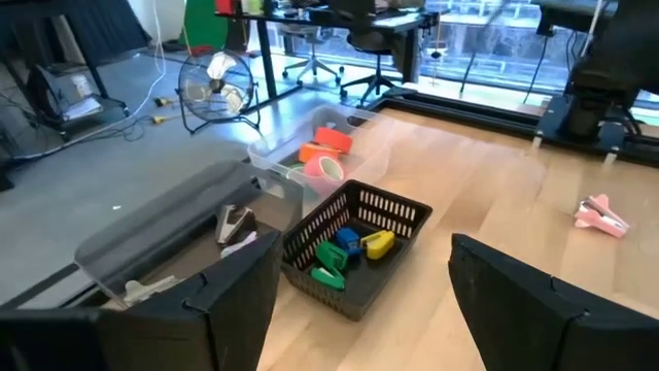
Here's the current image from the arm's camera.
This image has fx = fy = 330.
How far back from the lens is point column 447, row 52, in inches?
123.8 inches
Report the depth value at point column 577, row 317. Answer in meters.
0.057 meters
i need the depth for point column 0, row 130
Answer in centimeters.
233.7 centimeters
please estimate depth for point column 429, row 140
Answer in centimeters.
62.1 centimeters
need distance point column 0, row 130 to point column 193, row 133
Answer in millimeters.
1275 millimeters
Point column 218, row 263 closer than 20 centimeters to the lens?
yes
